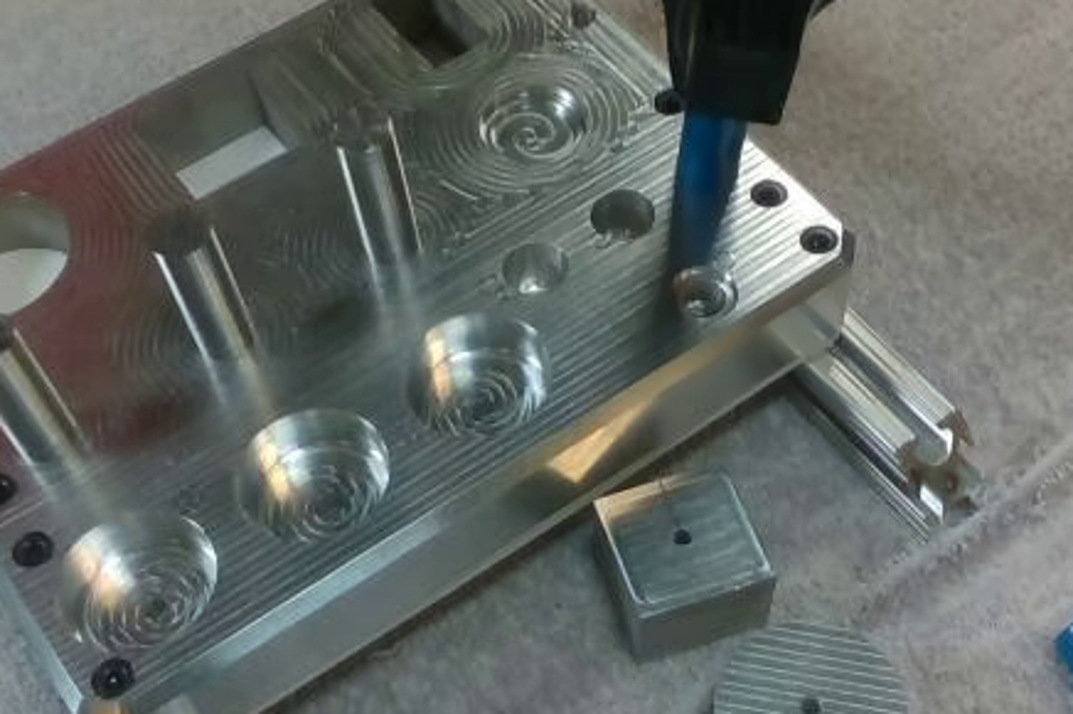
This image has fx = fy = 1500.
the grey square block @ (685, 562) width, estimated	4.1 centimeters
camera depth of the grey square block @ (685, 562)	40.3 centimeters
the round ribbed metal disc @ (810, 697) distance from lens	38.2 centimeters
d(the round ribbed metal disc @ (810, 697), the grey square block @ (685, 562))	5.0 centimeters
